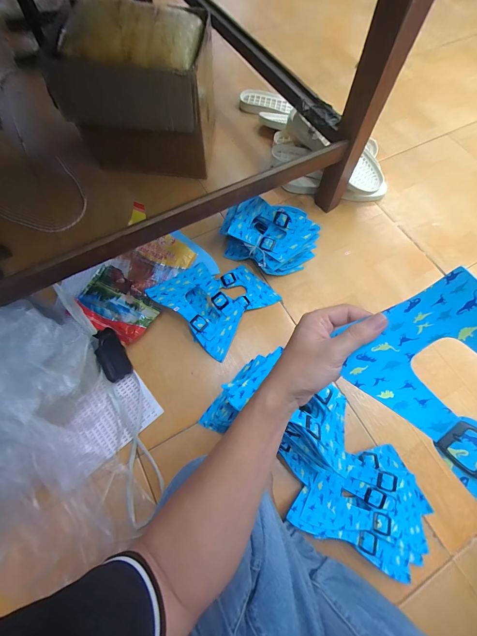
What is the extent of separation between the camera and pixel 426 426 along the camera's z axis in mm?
212

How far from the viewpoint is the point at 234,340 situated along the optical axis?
59.8cm

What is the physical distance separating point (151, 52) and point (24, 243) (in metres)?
0.472

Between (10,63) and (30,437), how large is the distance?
1.412 meters

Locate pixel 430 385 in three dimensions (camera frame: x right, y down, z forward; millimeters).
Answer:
(409, 144, 587)

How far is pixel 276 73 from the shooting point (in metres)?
0.671

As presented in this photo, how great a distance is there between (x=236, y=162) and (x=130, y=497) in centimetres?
85.1

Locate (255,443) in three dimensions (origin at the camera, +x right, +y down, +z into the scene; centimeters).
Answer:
(1.7, 12.2, 26.8)

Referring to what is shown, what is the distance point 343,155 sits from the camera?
1.920 feet

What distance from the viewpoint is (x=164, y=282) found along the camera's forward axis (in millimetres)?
607

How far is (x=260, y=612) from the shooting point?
31.4cm

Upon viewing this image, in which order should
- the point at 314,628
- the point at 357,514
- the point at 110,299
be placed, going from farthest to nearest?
the point at 110,299, the point at 357,514, the point at 314,628

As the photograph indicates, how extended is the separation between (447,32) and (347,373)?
5.908 feet

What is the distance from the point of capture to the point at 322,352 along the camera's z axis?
9.81 inches

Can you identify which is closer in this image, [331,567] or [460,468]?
[460,468]

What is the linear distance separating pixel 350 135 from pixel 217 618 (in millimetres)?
771

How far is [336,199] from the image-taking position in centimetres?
71.5

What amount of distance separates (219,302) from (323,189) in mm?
409

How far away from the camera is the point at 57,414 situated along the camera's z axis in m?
0.494

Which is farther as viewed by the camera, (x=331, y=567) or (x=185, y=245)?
(x=185, y=245)

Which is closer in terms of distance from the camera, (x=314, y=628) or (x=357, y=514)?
(x=314, y=628)

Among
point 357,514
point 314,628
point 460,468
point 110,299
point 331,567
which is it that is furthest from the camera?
point 110,299

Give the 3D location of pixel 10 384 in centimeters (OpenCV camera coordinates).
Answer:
(-35.4, 10.3, 42.9)
